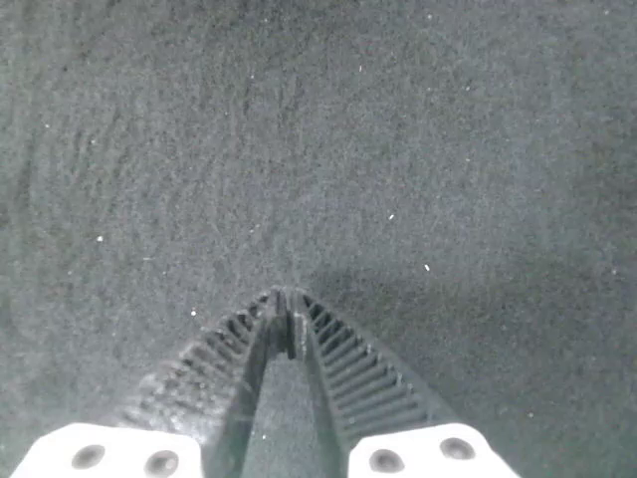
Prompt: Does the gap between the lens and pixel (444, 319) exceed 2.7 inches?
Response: yes

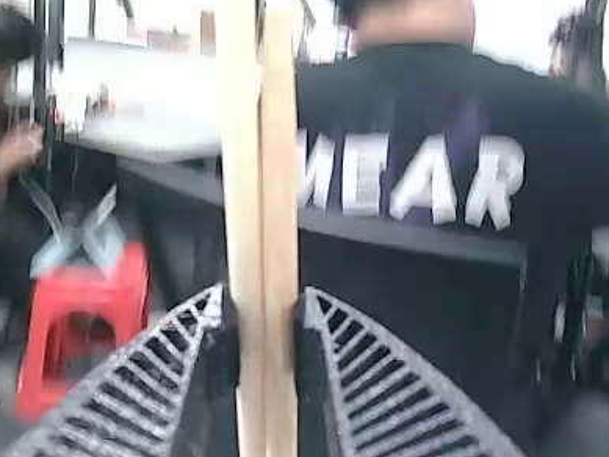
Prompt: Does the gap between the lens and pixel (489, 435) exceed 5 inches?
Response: no

